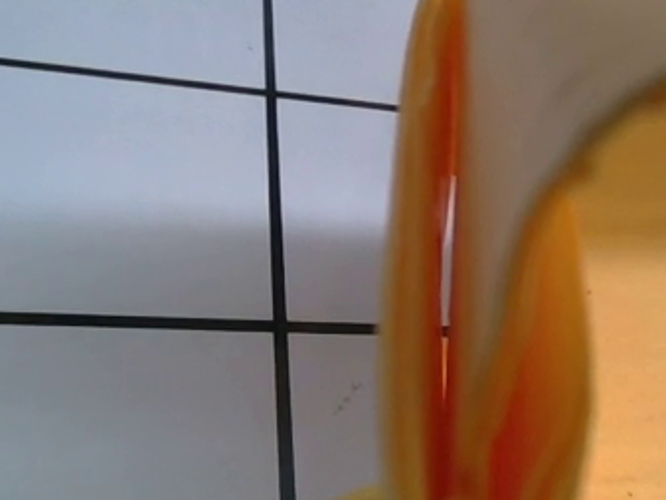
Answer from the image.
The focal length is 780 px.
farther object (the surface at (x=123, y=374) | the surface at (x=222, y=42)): surface at (x=222, y=42)
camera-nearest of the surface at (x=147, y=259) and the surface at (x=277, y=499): surface at (x=277, y=499)
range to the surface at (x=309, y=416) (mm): 208
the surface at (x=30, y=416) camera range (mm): 195
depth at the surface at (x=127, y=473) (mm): 191
